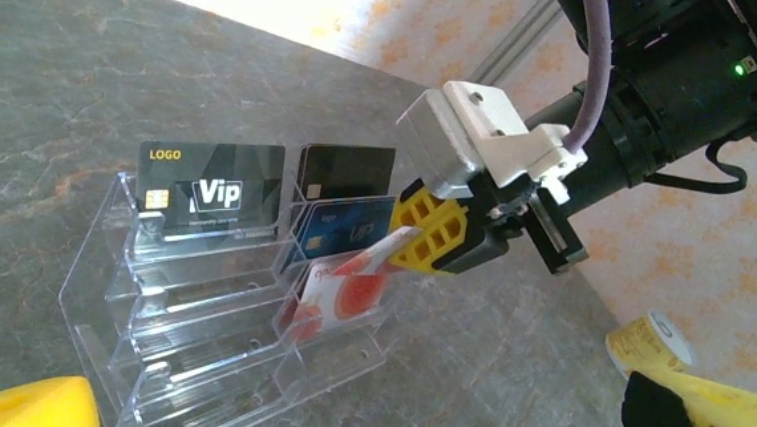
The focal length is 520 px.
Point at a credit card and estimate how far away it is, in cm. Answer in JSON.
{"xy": [210, 189], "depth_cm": 25.6}
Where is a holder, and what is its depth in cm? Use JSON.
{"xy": [190, 359], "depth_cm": 25.4}
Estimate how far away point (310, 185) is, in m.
0.305
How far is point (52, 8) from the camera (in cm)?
42.9
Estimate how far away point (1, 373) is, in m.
0.235
